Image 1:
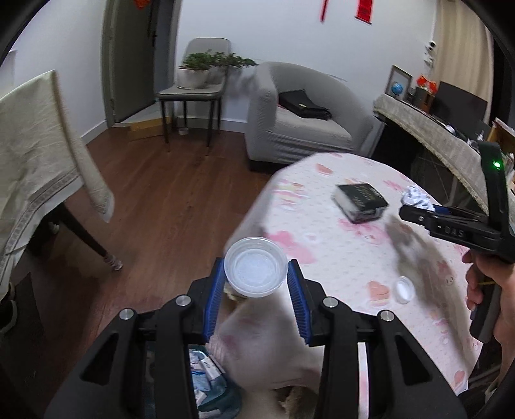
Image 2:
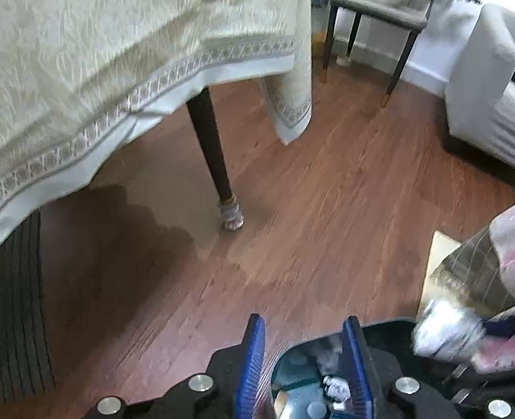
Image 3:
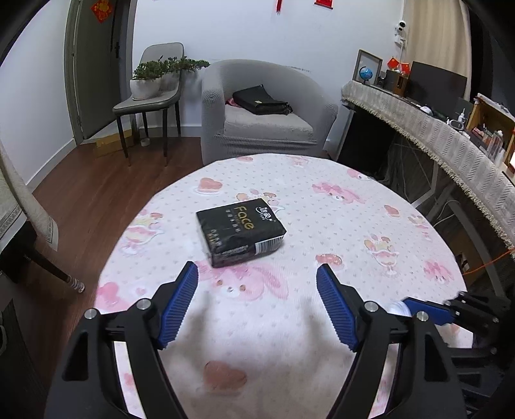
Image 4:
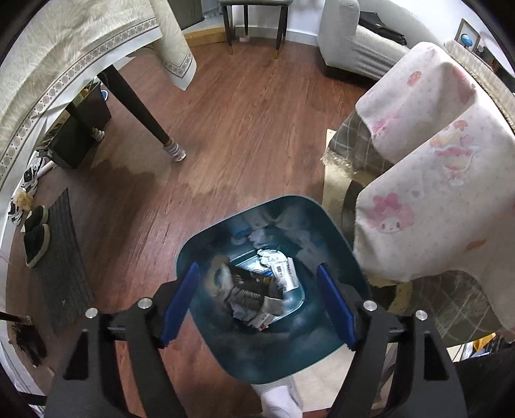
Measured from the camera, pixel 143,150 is 65.5 cm away.
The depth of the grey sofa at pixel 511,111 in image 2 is 78.3 cm.
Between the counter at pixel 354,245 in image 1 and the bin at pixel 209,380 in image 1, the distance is 53.9 cm.
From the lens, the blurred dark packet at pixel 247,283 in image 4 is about 44.2 cm away.
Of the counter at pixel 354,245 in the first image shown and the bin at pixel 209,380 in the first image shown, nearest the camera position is the counter.
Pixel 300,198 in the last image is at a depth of 27.0 cm.
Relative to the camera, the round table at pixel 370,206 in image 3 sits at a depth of 26.3 cm.
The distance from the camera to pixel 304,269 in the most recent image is 45.1 cm.
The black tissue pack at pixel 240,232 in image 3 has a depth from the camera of 16.8 cm.
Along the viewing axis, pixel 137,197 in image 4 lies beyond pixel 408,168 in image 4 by 42.4 cm.
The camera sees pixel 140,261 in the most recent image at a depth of 50.4 cm.
